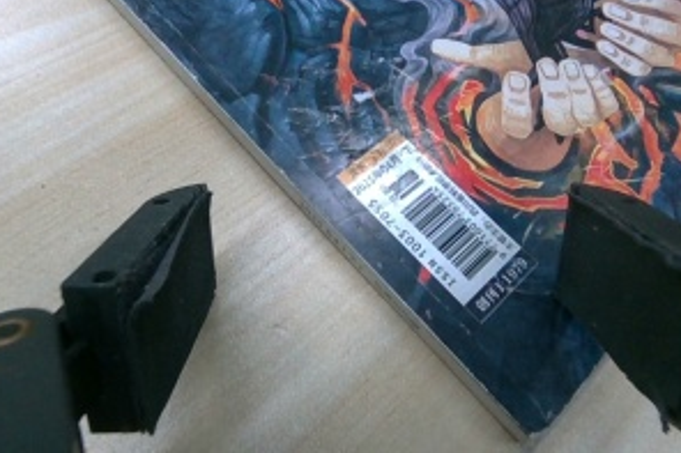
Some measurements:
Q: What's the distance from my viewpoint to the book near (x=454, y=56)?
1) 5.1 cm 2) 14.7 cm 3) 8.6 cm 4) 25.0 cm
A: 2) 14.7 cm
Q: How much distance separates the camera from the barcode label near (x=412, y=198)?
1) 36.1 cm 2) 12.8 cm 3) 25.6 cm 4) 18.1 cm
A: 2) 12.8 cm
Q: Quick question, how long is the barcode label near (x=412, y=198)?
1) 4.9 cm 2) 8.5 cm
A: 1) 4.9 cm
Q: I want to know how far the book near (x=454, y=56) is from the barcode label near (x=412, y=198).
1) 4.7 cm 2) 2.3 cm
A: 1) 4.7 cm
